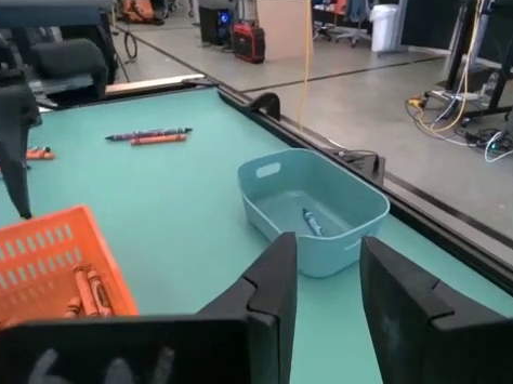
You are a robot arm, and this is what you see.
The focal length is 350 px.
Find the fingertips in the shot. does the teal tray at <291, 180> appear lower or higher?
higher

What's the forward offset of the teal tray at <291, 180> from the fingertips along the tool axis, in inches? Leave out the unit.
12.3

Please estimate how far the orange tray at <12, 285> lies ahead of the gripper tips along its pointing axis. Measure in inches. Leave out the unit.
6.0

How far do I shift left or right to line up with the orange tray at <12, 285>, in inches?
left: 10.1

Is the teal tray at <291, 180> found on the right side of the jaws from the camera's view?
no

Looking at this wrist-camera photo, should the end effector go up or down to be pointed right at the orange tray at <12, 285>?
down

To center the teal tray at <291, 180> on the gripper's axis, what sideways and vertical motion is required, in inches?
left: 0.9, down: 3.3

